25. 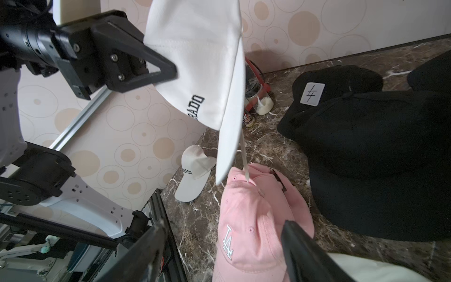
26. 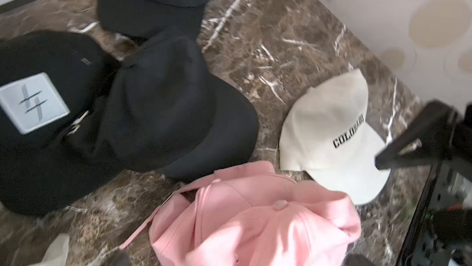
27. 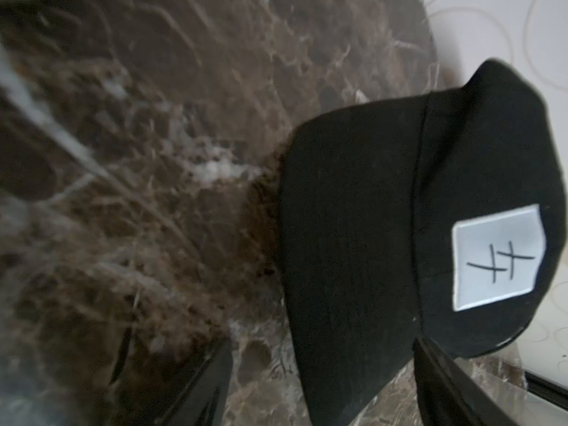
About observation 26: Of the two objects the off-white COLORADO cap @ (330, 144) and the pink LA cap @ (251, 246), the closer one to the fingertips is the pink LA cap.
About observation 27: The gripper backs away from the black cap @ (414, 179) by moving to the left.
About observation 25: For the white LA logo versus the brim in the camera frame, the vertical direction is down.
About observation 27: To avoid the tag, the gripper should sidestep left.
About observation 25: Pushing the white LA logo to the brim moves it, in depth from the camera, closer
